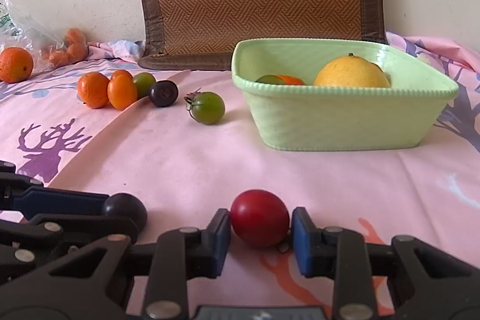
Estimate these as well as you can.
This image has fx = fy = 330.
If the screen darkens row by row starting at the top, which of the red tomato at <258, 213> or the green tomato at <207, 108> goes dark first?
The green tomato

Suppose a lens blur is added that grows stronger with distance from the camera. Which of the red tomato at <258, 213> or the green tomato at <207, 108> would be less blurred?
The red tomato

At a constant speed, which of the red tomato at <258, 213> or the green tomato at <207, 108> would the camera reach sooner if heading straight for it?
The red tomato

